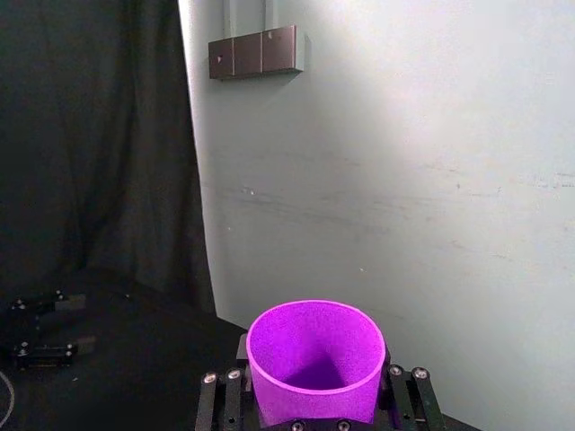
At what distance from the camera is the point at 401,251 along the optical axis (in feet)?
2.385

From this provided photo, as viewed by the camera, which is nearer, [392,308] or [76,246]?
[392,308]

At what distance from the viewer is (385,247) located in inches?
29.26

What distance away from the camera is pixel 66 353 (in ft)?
1.282

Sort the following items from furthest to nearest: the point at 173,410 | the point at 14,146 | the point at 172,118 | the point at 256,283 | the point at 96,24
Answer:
the point at 256,283 > the point at 172,118 > the point at 96,24 > the point at 14,146 > the point at 173,410

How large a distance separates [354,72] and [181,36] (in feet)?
1.503

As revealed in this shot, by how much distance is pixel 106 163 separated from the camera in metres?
0.850

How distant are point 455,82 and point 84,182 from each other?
0.812m

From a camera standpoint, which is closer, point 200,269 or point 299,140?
point 299,140

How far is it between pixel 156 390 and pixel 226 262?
56.5 cm

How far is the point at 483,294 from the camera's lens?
651 millimetres

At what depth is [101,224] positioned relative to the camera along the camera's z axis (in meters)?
0.880

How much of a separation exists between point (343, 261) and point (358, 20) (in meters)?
0.505

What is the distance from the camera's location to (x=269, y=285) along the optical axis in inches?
37.53

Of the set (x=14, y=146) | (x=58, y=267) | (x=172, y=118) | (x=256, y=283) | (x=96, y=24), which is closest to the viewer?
(x=14, y=146)

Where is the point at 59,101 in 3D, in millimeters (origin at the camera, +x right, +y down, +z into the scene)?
(-483, -245, 746)

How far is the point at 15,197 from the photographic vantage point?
72.9 centimetres

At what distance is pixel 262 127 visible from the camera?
0.867m

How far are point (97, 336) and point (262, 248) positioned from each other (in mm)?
449

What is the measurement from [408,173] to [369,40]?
27.0 cm

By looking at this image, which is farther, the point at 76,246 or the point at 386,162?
the point at 76,246

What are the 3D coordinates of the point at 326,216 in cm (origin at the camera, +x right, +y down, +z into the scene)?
(9.1, 0.2, 81.0)

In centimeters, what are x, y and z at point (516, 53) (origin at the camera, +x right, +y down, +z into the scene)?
(36.5, -26.0, 55.8)
